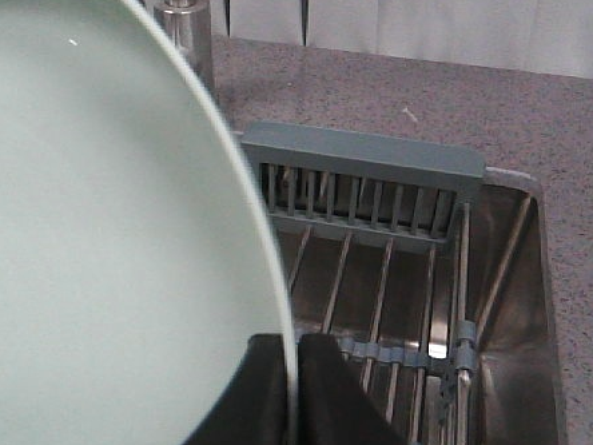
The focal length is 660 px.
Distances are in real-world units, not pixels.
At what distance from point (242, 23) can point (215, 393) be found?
58.3cm

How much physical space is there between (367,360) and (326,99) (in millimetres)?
246

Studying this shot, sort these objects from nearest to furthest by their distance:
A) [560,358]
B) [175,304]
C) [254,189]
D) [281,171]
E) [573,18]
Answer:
[254,189], [175,304], [560,358], [281,171], [573,18]

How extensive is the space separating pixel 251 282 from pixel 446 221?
1.396ft

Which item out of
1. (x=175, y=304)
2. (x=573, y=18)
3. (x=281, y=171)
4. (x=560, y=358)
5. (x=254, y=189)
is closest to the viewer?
(x=254, y=189)

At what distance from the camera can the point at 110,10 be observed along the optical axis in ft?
0.411

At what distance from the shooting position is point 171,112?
0.418 ft

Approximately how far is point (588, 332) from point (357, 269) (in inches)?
8.05

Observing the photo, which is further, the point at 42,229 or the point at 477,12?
the point at 477,12

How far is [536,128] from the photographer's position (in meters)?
0.553

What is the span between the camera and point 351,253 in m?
0.557

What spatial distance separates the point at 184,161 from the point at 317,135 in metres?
0.412

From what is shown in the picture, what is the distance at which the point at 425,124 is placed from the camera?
55.6 cm

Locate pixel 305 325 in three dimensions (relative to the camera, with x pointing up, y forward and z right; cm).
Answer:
(-7.8, 50.1, 0.6)

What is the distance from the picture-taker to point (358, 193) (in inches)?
21.12

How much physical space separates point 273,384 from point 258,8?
60.3 centimetres

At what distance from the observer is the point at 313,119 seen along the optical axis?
56.1 centimetres

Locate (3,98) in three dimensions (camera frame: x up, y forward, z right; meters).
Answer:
(0.027, 0.143, -0.063)

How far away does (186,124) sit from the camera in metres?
0.126

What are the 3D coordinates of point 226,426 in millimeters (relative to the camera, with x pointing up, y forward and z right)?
(-26, 85, -9)

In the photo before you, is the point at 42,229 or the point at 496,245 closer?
the point at 42,229

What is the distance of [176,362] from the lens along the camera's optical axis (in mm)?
140

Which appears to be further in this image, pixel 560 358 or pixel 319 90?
pixel 319 90
